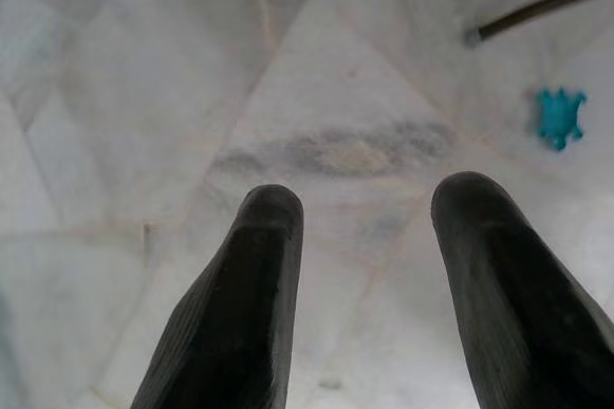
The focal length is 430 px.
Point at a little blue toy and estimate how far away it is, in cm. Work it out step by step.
Position in the image: (562, 104)
Edges: (562, 88), (562, 149)
Size in the image = 149 - 88 = 61 px
True size ≈ 9.0 cm
Depth = focal length * true size / size in the image = 430 * 9.0 / 61 = 63.4 cm
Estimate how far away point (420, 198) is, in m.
0.64
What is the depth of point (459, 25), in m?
0.66
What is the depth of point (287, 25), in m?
0.71
